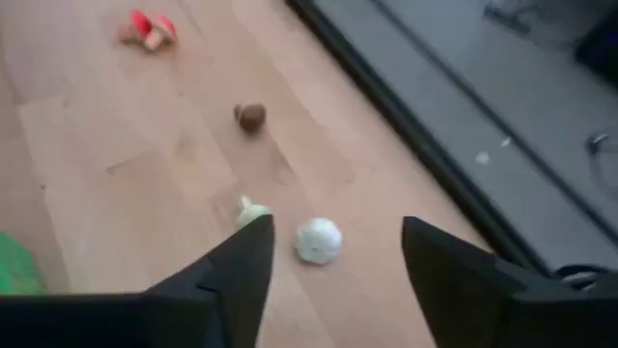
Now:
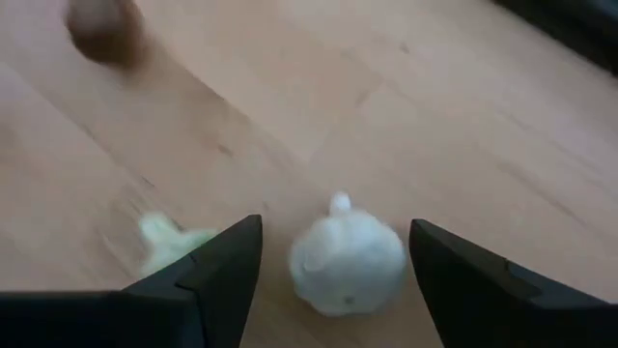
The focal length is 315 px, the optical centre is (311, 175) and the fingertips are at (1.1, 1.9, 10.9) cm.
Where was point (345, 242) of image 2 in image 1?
[320, 226]
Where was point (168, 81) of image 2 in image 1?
[266, 148]
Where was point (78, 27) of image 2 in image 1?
[246, 115]
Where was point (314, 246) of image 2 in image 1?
[308, 225]
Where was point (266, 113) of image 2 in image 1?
[304, 174]
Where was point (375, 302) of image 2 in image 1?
[324, 257]
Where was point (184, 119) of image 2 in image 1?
[268, 164]
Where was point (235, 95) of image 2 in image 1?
[293, 162]
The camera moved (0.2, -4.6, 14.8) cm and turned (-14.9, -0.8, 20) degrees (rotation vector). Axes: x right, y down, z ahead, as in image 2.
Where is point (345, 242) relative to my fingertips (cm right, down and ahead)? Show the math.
In image 1: (320, 226)
Lens distortion: small
Without the rotation = (320, 226) rotated by (14.9, 0.8, -20) degrees = (327, 138)
Parallax in y = 138 - 242 = -104 px
Pixels from centre = 138 - 175 = -37 px
Depth = (focal length * move down - pixels from centre * move ahead) / parallax = (315 * (-4.6) - (-37) * 14.8) / (-104) = (-1449 - (-547.6)) / (-104) = -901.4 / (-104) = 8.7 cm
Right of the camera = (x - centre x) * depth / focal length = (345 - 311) * 8.7 / 315 = 0.9 cm
Down from the camera = (y - centre y) * depth / focal length = (242 - 175) * 8.7 / 315 = 1.9 cm
From the fingertips = (right, down, depth) - fingertips = (0.9, 1.9, 8.7) - (1.1, 1.9, 10.9) = (-0.2, 0.0, -2.2) cm
Between the fingers? yes
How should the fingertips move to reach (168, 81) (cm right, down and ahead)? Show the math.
In image 1: (266, 148)
Lens distortion: small
Without the rotation = (266, 148) rotated by (14.9, 0.8, -20) degrees = (247, 81)
Parallax in x = 247 - 168 = 79 px
Pixels from centre = 247 - 311 = -64 px
Depth = (focal length * move right - pixels from centre * move ahead) / parallax = (315 * 0.2 - (-64) * 14.8) / 79 = (63 - (-947.2)) / 79 = 1010.2 / 79 = 12.8 cm
Right of the camera = (x - centre x) * depth / focal length = (168 - 311) * 12.8 / 315 = -5.8 cm
Down from the camera = (y - centre y) * depth / focal length = (81 - 175) * 12.8 / 315 = -3.8 cm
From the fingertips = (right, down, depth) - fingertips = (-5.8, -3.8, 12.8) - (1.1, 1.9, 10.9) = (-6.9, -5.7, 1.9) cm
Between the fingers? no
